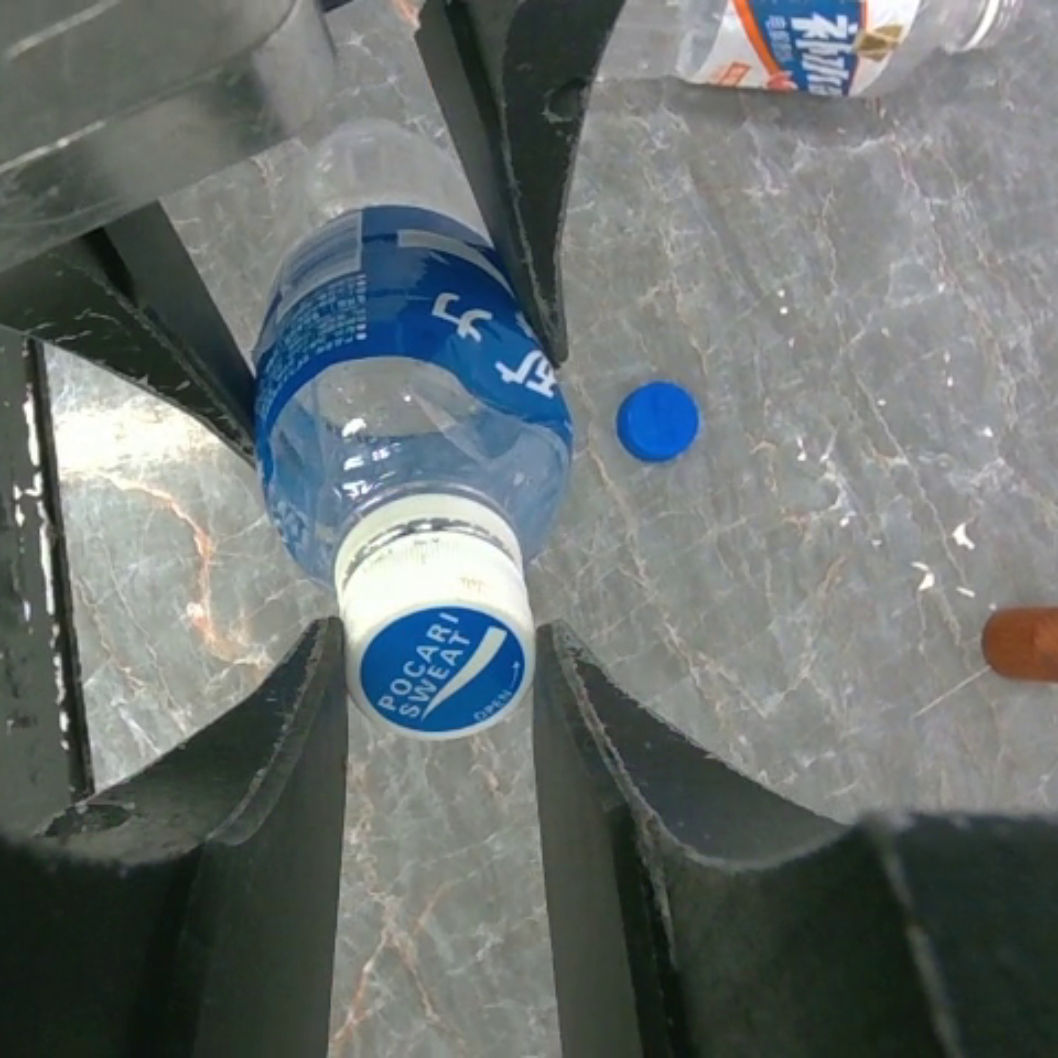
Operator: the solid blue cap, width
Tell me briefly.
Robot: Measured across, the solid blue cap comes to 3 cm.
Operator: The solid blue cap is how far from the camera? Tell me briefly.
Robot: The estimated depth of the solid blue cap from the camera is 36 cm.
